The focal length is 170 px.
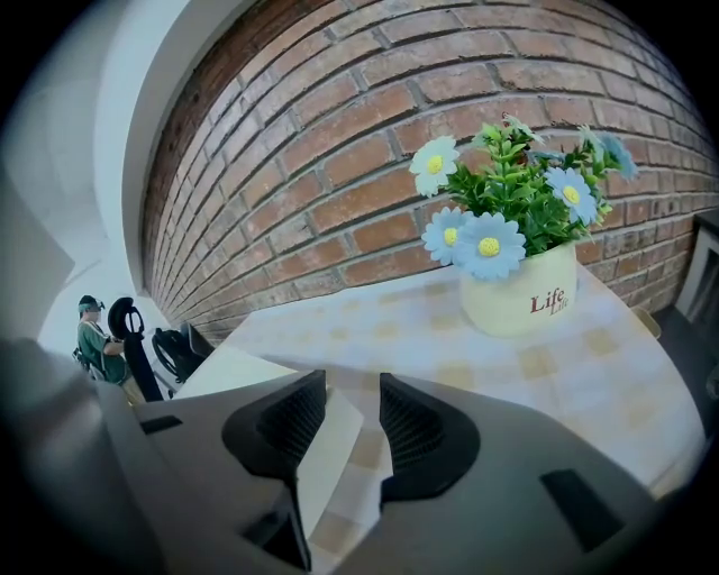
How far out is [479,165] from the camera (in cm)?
17.6

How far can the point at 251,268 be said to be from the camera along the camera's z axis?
0.412m

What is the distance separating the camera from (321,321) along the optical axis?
0.990ft

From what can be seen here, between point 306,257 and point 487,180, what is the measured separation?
32.1 cm

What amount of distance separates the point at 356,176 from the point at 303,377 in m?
0.269

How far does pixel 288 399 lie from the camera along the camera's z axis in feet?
0.221

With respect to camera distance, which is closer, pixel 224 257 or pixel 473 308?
pixel 473 308

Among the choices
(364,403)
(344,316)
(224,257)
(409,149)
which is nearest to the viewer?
(364,403)

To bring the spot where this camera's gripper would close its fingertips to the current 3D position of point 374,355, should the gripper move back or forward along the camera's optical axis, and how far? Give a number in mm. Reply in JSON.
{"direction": "forward", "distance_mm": 85}

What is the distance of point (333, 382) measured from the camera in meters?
0.182

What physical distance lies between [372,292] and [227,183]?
0.407 meters

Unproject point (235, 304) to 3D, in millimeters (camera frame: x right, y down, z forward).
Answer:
(-442, 61, 539)

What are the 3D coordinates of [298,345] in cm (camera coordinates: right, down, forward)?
(-9.9, 9.7, 27.1)

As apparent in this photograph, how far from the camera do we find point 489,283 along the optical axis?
120mm

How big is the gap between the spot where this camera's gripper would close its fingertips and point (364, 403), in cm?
7.3

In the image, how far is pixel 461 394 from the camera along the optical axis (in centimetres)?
6.9

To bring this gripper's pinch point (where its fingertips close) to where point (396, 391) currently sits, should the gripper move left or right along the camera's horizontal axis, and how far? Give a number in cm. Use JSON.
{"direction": "right", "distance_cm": 2.8}

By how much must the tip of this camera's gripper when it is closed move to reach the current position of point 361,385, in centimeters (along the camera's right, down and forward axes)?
(1.1, 5.0, 5.8)

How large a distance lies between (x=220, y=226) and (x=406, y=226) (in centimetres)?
46.0

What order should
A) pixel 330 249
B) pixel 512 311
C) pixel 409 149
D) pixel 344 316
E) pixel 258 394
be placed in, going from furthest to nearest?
pixel 330 249 > pixel 344 316 > pixel 409 149 > pixel 512 311 > pixel 258 394

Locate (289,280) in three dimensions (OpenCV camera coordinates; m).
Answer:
(-0.163, -0.019, 0.391)

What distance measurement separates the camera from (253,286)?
0.450m

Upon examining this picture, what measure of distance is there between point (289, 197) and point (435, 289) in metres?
0.300

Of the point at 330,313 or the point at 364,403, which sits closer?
the point at 364,403

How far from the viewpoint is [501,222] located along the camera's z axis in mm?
64

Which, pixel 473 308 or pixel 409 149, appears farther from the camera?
pixel 409 149

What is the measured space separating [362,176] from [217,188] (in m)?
0.362
